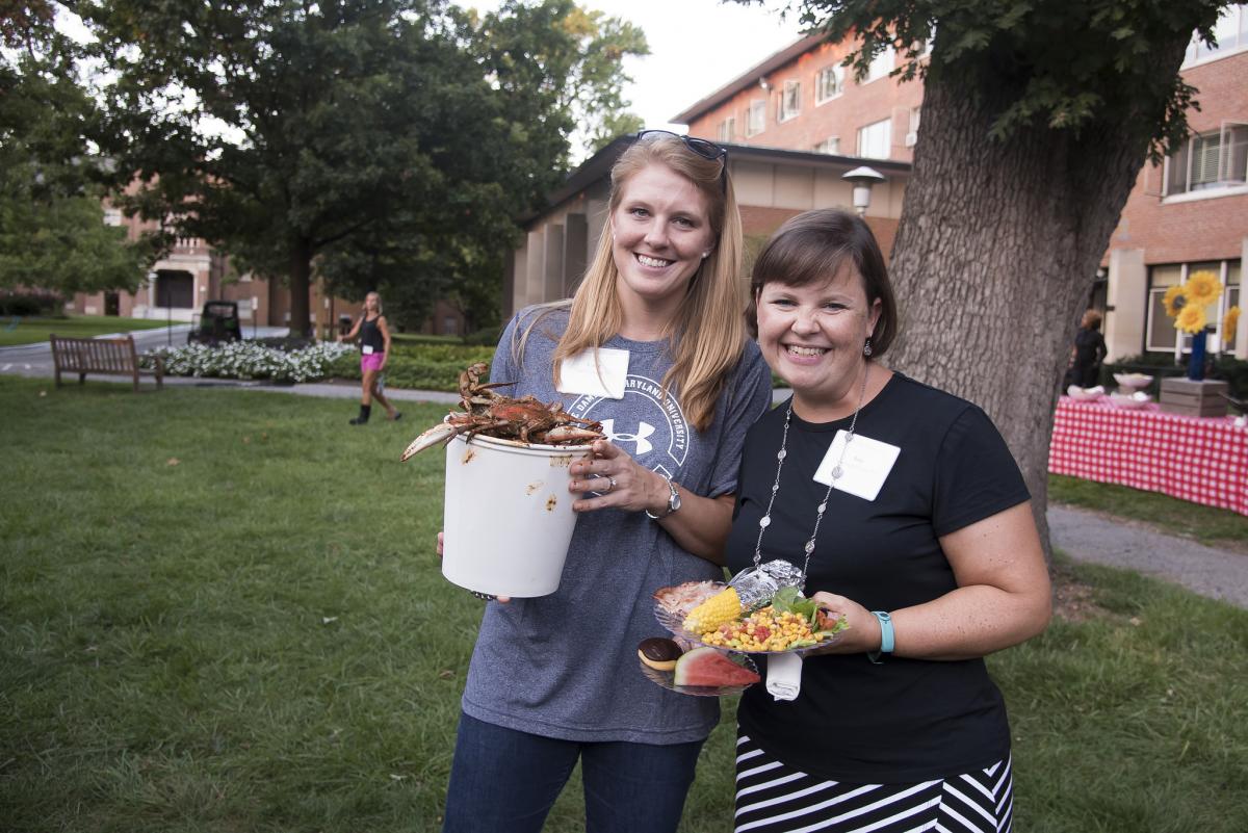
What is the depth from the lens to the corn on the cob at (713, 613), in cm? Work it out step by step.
Edges: (685, 629), (739, 598)
Actual size across the view ≈ 9.8 cm
Size in the image = sqrt((739 - 685)^2 + (629 - 598)^2) = 62 px
Focal length ≈ 950 px
Distance = focal length * actual size / size in the image = 950 * 9.8 / 62 = 150.2 cm
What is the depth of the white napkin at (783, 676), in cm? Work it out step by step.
Edges: (783, 653), (783, 701)
Actual size across the view ≈ 7.2 cm
Size in the image = 701 - 653 = 48 px
Distance = focal length * actual size / size in the image = 950 * 7.2 / 48 = 142.5 cm
